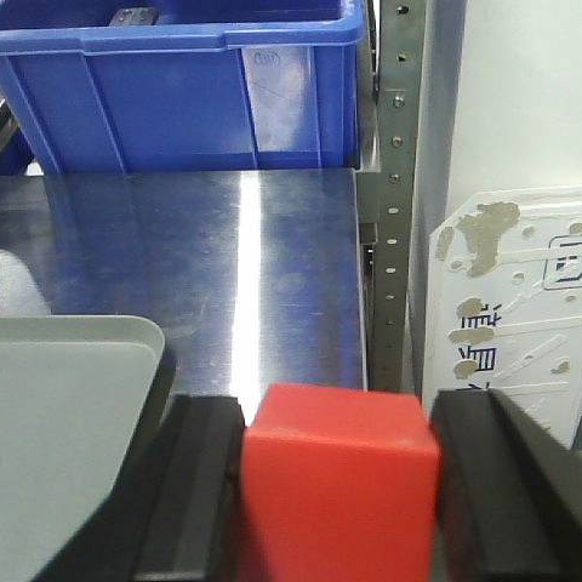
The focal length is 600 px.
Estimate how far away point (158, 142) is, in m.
0.603
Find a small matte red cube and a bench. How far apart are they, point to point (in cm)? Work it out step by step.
Small matte red cube: at (338, 443), depth ≈ 9.4 cm
Bench: at (193, 243), depth ≈ 51.0 cm
Offset across the image ≈ 13.3 cm
Depth offset = 51.0 - 9.4 = 41.6 cm
Total distance = √(offset across the image² + depth offset²) = √(13.3² + 41.6²) = 43.7 cm
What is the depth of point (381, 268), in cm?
85.8
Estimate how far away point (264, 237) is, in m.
0.513
